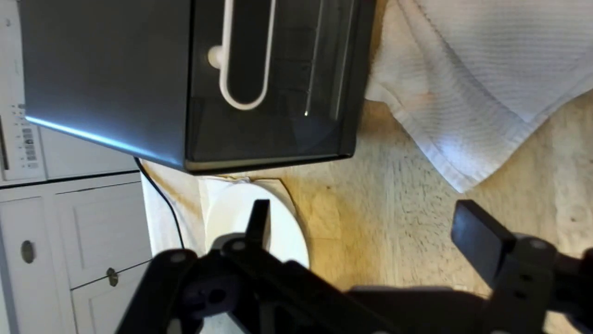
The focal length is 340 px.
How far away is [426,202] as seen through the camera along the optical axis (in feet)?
1.059

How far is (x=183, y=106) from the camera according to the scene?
0.174 metres

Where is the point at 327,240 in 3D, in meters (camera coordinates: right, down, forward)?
(0.032, 0.080, 0.387)

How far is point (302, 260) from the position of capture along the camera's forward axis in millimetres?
398

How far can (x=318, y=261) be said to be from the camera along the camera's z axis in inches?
15.58

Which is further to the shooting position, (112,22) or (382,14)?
(382,14)

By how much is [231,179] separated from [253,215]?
1.064ft

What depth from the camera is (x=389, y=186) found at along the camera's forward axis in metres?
0.341

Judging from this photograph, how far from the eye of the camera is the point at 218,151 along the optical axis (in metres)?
0.193

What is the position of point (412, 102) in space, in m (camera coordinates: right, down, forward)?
(0.103, -0.061, 0.309)

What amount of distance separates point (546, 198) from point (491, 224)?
0.187 m

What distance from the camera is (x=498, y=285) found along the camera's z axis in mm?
89

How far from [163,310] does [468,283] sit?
30.1cm

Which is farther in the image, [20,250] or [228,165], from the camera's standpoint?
[20,250]

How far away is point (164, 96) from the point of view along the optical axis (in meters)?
0.181

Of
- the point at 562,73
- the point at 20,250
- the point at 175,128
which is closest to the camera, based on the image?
the point at 175,128

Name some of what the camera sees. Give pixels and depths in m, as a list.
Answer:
- white saucer plate (289, 236): 0.403 m

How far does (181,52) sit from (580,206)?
0.997 ft
